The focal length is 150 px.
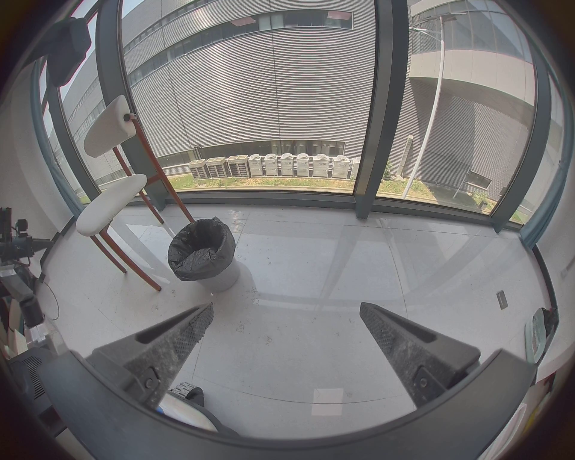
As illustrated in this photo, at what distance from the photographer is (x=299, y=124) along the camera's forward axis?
0.694m

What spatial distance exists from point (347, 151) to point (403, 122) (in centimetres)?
33.9

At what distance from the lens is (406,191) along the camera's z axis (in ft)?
2.773

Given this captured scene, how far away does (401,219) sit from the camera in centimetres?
84.6

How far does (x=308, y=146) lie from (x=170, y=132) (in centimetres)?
88.6

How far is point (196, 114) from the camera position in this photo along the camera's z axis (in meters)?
0.681

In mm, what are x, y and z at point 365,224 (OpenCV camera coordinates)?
(458, -33, 833)

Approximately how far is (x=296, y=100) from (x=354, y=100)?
0.276 meters

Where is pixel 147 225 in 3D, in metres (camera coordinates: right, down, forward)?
(-1.053, -0.035, 0.944)

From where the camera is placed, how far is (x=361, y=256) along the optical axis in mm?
698

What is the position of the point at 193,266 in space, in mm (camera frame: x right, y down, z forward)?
(-279, 107, 422)

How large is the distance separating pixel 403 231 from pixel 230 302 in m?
0.983

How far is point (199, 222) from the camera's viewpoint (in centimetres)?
57.1

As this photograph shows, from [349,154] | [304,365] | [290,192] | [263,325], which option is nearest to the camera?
[304,365]

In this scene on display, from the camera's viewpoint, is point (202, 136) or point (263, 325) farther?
point (202, 136)

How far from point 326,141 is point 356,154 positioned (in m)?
0.178

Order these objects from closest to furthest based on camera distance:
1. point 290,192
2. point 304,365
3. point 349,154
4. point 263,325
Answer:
point 304,365 → point 263,325 → point 349,154 → point 290,192

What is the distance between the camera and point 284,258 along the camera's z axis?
2.352ft

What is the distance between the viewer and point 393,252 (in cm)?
69.5

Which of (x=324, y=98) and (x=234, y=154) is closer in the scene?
(x=324, y=98)

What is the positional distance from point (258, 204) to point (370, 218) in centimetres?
70.6

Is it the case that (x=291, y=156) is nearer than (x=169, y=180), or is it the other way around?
(x=291, y=156)

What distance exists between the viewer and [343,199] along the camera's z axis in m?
0.913
